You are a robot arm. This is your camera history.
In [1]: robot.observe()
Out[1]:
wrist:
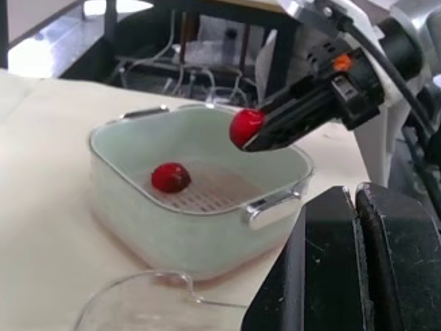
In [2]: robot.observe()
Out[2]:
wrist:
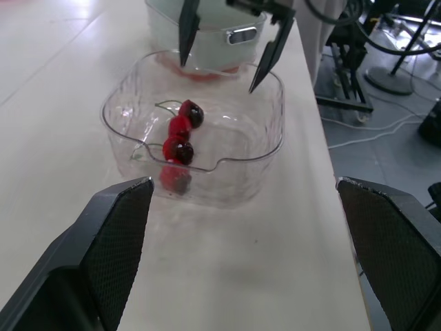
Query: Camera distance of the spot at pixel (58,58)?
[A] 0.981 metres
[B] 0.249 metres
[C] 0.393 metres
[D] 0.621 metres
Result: C
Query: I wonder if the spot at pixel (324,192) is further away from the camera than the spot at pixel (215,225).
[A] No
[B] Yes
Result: B
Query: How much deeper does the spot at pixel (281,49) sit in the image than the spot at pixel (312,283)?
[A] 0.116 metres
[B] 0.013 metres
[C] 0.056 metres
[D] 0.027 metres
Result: C
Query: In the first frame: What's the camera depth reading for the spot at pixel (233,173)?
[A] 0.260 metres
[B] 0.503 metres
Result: B
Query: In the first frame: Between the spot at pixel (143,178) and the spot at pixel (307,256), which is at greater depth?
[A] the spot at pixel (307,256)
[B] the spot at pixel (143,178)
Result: B
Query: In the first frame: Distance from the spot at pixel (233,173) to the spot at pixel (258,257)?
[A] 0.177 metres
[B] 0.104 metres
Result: B
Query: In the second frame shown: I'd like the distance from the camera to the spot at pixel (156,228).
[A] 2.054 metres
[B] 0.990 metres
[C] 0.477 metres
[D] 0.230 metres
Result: D
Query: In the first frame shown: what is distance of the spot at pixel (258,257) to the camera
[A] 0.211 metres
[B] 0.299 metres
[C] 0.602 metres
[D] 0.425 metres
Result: D
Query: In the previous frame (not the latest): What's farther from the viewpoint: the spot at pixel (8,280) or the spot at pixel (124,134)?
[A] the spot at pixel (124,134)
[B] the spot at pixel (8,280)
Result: A
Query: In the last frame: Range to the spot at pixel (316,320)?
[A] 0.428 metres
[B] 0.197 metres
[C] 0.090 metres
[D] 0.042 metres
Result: B
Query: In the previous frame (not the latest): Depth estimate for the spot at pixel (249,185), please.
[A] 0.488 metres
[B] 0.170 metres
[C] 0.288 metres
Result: A
